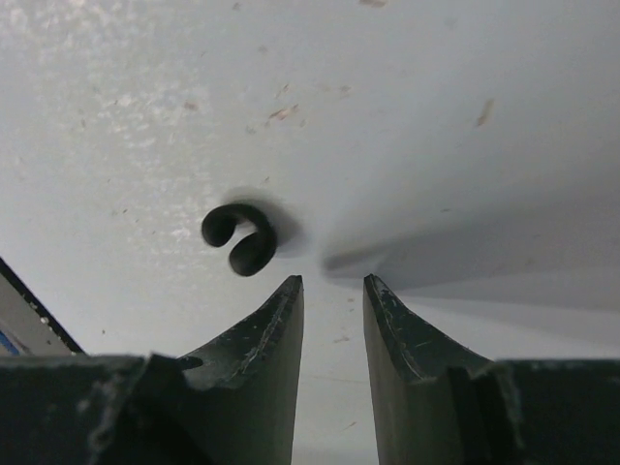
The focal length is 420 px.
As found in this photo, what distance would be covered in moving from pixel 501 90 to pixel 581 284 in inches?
2.59

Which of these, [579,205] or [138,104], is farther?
[138,104]

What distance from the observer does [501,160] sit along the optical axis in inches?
4.16

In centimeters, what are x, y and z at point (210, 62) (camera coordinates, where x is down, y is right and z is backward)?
(-4.7, -2.7, -11.7)

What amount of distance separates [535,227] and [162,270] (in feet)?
0.491

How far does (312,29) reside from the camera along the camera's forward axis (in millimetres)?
102

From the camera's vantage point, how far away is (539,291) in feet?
0.415

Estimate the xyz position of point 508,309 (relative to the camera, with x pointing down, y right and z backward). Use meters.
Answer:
(0.026, 0.066, -0.135)

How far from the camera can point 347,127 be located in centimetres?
11.5

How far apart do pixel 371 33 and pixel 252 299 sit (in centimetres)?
11.7

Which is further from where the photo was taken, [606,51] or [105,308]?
[105,308]

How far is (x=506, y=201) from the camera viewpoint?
0.112 metres

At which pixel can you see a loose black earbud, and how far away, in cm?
[240, 238], 15.4 cm

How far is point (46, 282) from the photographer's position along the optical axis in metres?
0.230

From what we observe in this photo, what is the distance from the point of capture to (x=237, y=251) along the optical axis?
0.479ft

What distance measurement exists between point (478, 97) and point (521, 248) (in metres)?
0.048

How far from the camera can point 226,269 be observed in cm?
17.2

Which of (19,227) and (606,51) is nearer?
(606,51)
